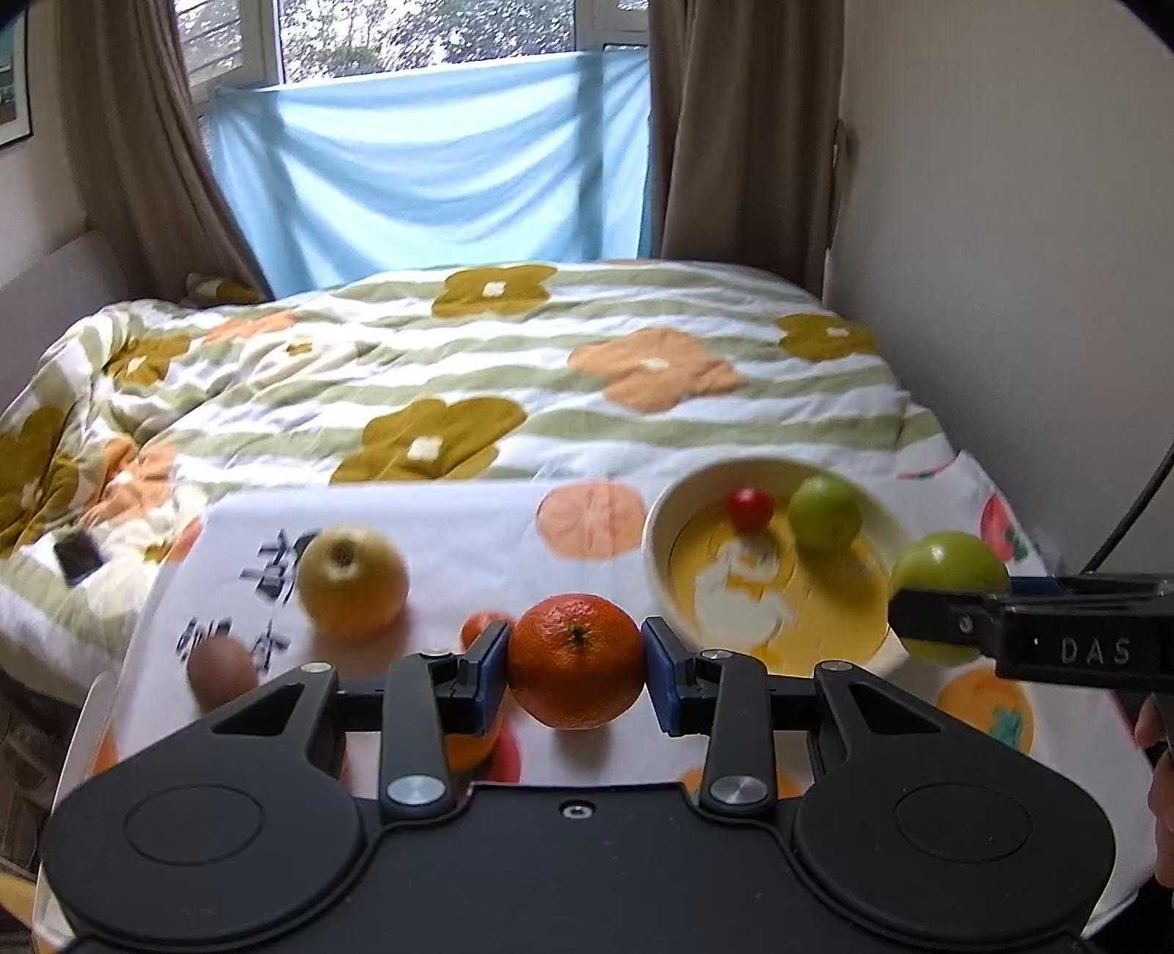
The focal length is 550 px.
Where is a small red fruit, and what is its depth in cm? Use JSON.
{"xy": [752, 508], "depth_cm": 37.9}
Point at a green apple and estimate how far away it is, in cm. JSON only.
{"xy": [825, 518], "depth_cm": 34.7}
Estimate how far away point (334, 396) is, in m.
0.902
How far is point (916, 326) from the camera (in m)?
1.003
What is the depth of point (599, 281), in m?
1.159
